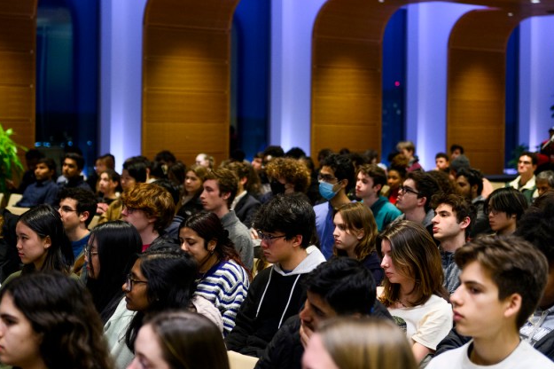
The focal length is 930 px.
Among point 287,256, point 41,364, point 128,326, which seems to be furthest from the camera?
point 287,256

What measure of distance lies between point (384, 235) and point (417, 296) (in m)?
0.31

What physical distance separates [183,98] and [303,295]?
10310 mm

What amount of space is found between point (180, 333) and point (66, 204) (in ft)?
13.1

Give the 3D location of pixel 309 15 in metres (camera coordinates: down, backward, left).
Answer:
(-2.86, -15.78, -0.56)

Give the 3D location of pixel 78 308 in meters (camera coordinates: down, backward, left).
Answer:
(0.38, -2.82, 0.60)

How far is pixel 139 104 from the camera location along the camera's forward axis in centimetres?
1395

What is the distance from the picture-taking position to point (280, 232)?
4.57 metres

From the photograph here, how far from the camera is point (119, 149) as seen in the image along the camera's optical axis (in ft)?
45.3

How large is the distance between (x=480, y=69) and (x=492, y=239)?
629 inches

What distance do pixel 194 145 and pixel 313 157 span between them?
7.61 ft

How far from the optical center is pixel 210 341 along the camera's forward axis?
2.39 metres

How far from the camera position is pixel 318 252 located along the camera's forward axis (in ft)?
15.2

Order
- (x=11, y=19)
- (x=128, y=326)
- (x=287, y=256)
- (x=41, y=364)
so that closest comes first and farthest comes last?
(x=41, y=364)
(x=128, y=326)
(x=287, y=256)
(x=11, y=19)

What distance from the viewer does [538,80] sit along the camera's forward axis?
19.6 metres

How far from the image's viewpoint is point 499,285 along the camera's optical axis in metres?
2.58

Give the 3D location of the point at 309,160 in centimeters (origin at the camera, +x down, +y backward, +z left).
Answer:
(-28, -1098, -39)

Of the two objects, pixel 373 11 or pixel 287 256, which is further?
pixel 373 11

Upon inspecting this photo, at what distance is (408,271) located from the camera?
403 centimetres

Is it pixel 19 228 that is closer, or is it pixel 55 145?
pixel 19 228

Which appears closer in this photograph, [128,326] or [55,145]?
[128,326]

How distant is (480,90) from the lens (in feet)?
59.8

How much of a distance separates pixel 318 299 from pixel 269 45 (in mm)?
12904
